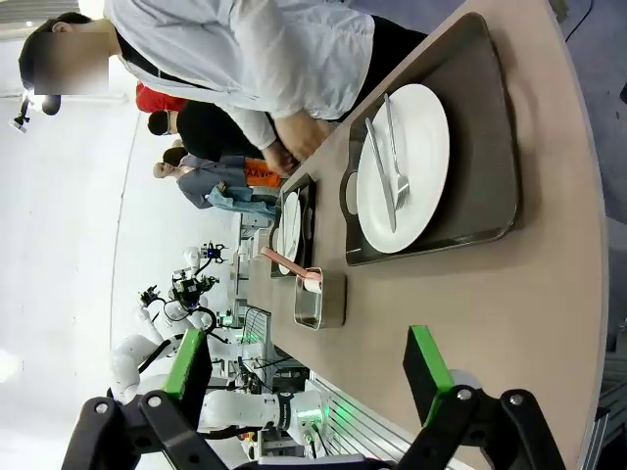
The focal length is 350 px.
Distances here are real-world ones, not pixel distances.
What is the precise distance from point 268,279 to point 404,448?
163.4 cm

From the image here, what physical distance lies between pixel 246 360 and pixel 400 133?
79.25 inches

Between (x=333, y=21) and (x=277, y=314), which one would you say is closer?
(x=333, y=21)

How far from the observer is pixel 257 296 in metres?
2.617

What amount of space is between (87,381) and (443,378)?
17.537ft

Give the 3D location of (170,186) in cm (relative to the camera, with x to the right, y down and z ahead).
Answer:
(-194.7, -74.7, 451.7)

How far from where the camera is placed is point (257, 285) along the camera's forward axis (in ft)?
8.661

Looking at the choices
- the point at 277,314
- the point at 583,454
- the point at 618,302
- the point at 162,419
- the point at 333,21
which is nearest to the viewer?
the point at 162,419

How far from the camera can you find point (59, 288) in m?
3.899

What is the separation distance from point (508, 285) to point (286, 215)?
2.981 feet

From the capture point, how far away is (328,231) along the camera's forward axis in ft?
2.724

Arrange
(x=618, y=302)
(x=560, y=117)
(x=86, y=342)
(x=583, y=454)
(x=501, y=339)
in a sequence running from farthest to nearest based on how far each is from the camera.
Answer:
1. (x=86, y=342)
2. (x=618, y=302)
3. (x=501, y=339)
4. (x=560, y=117)
5. (x=583, y=454)

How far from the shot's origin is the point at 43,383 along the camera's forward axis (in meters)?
3.691

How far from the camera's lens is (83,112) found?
4.070 metres

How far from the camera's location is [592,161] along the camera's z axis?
23.5 cm

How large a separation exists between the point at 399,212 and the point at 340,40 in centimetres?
44.7

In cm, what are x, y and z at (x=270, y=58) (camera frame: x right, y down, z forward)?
(-8.8, -37.0, 65.0)

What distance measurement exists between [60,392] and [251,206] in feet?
12.654

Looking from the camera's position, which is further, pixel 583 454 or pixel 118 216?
pixel 118 216

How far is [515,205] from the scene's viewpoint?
304 millimetres

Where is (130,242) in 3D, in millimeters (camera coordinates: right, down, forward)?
(-2436, 9, 4287)

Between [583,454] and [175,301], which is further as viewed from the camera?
[175,301]

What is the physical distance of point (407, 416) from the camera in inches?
17.82
